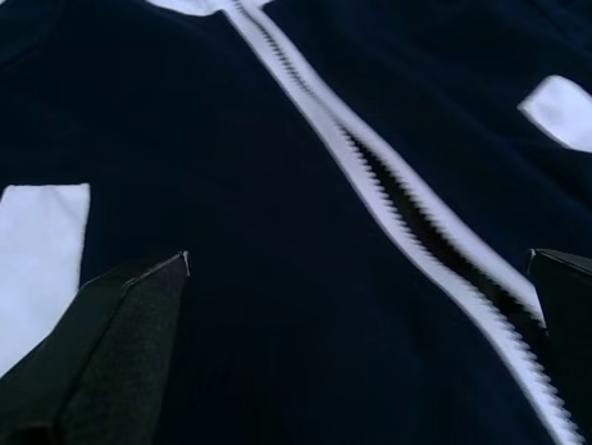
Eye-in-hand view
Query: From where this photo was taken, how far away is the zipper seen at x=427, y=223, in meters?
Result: about 0.173 meters
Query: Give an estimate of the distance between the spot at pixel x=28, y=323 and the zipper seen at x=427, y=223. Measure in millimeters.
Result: about 124 millimeters
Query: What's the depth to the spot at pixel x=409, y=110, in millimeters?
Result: about 206 millimeters
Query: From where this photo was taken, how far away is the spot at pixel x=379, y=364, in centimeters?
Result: about 13.7 centimeters
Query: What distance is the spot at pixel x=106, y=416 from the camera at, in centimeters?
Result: about 6.5 centimeters
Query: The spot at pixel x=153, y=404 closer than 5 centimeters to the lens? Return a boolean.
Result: false
